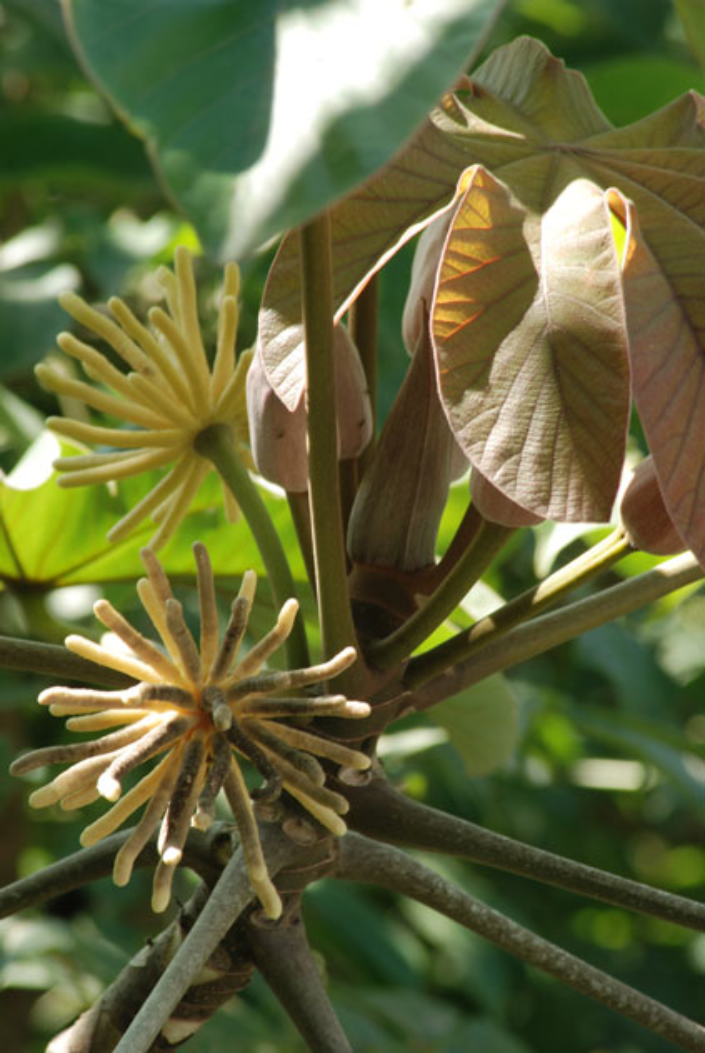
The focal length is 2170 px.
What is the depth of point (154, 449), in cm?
99.4
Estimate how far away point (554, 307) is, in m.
0.762
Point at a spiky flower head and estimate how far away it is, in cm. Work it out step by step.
Position in the image: (194, 730)
Edges: (14, 763), (364, 703)
Size in the image = sqrt((364 - 14)**2 + (763 - 703)**2) = 355 px
True size ~ 13.5 cm
Distance from the camera = focal length * true size / size in the image = 2170 * 13.5 / 355 = 82.5 cm
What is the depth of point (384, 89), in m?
0.655
